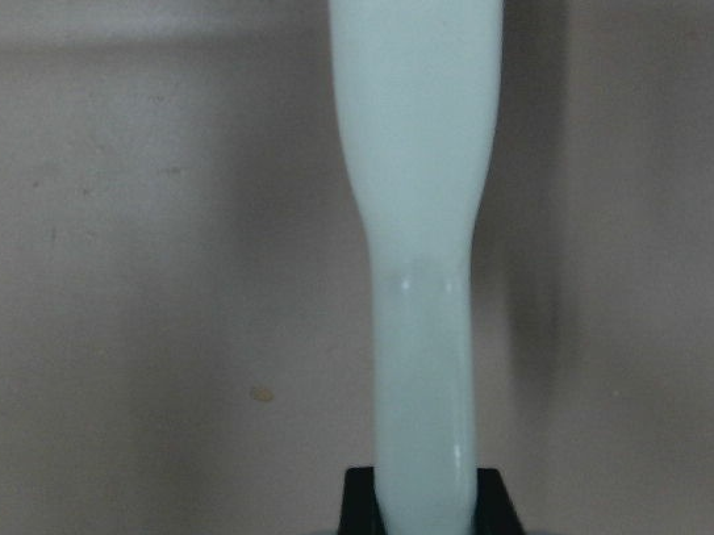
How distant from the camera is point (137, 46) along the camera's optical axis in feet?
0.73

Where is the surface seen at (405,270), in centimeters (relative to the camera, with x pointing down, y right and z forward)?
(0.1, 1.1, 14.1)

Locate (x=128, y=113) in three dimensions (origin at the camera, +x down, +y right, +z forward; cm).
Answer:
(-5.7, -8.4, 23.0)

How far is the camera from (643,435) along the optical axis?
0.25 meters

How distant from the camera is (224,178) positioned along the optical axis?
23.3 centimetres

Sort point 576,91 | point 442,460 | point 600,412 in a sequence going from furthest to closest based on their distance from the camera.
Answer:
point 600,412
point 576,91
point 442,460

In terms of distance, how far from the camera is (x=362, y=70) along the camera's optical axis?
139mm

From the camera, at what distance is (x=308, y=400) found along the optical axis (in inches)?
10.00

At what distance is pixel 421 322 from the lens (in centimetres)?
13.9

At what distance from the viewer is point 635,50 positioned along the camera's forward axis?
0.21m

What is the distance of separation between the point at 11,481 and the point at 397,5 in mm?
264

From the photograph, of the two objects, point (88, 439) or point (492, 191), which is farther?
point (88, 439)

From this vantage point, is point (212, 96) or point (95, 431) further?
point (95, 431)

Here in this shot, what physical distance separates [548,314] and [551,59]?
3.73 inches

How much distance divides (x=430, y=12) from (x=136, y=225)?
0.15 metres

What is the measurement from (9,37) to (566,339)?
0.775 feet

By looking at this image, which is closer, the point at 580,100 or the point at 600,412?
the point at 580,100

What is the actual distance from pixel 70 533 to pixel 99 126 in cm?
18.3

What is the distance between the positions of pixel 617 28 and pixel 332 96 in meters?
0.10

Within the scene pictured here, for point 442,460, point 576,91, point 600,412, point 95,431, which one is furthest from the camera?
point 95,431

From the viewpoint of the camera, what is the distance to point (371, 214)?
14.5 centimetres

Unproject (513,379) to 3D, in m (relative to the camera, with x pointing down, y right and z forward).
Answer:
(0.045, 0.064, 0.244)

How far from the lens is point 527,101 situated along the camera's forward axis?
0.715ft
